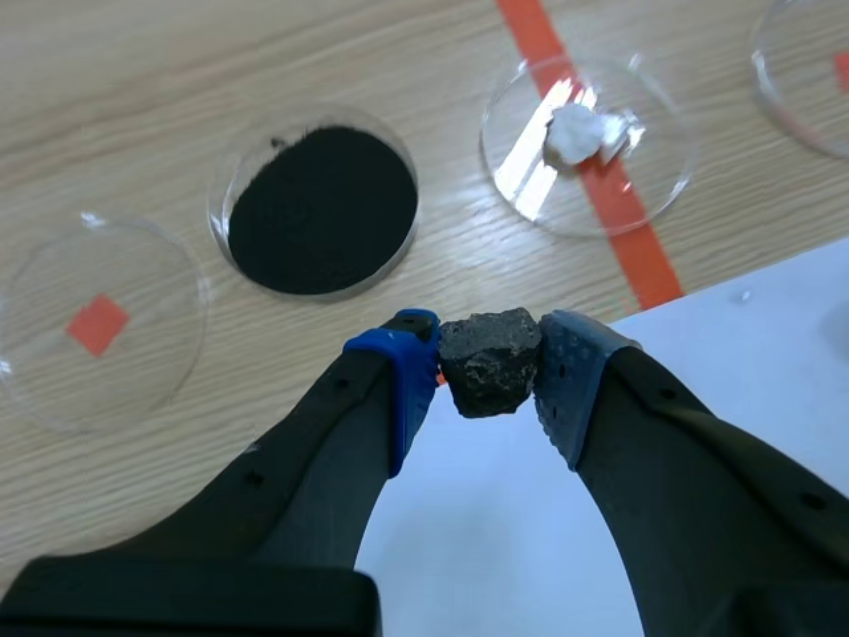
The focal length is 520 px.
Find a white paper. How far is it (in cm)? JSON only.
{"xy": [743, 358], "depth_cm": 21.0}
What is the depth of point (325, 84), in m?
0.244
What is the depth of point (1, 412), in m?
0.212
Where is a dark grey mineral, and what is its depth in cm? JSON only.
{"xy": [491, 360], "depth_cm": 12.7}
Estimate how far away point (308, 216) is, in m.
0.225
